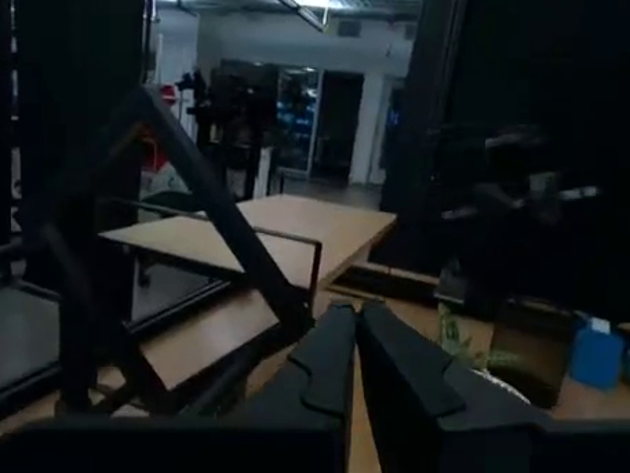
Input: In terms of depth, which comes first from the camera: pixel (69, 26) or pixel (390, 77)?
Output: Pixel (69, 26), I think.
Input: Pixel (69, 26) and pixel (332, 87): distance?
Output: Around 2.55 m.
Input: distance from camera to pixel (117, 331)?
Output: Its depth is about 0.37 m.
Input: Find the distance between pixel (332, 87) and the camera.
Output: Looks like 3.96 m.
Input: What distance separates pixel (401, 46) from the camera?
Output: Its depth is about 3.80 m.
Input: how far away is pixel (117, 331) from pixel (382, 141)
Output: Roughly 3.80 m.
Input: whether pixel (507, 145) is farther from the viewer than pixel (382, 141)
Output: no
